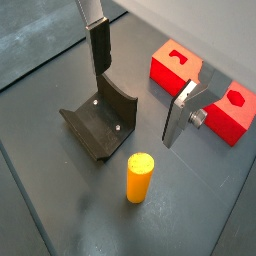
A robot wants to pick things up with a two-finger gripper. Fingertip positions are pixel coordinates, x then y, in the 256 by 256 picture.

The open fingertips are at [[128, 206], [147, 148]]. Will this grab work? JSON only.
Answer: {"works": true}

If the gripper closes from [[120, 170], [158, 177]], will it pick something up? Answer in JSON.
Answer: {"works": true}

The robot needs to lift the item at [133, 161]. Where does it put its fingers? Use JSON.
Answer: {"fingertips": [[122, 177], [154, 174]]}

